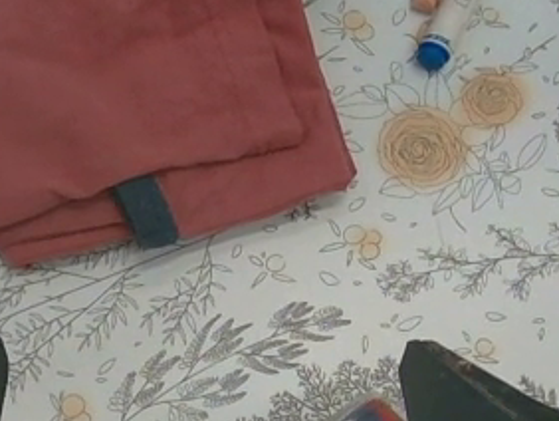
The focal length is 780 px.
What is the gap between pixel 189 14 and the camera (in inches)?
13.92

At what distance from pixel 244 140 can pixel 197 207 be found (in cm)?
3.6

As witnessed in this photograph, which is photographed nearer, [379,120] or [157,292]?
[157,292]

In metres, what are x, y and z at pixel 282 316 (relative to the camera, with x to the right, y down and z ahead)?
(0.001, 0.046, 0.334)

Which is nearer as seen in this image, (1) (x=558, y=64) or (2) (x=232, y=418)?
(2) (x=232, y=418)

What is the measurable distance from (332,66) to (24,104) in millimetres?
142

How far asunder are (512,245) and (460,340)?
4.8cm

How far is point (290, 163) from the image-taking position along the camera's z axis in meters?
0.34

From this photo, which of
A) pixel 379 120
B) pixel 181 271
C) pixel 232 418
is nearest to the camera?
pixel 232 418

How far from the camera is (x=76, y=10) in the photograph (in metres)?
0.34

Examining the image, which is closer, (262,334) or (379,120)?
(262,334)

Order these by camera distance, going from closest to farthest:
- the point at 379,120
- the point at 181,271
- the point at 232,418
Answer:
the point at 232,418
the point at 181,271
the point at 379,120

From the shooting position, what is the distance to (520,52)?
377 millimetres

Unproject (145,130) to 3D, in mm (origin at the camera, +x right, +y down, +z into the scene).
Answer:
(-57, -34, 329)

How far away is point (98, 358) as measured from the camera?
0.33 metres

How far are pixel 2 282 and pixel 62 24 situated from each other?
0.12 meters

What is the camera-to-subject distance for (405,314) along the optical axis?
33.5cm

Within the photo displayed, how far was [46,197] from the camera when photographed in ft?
1.05

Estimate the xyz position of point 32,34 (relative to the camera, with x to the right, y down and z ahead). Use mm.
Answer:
(-109, -77, 339)

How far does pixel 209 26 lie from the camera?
1.164 ft

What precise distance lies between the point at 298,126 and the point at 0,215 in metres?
0.13

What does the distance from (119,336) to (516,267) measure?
173mm

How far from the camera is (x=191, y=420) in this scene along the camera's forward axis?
0.32 m
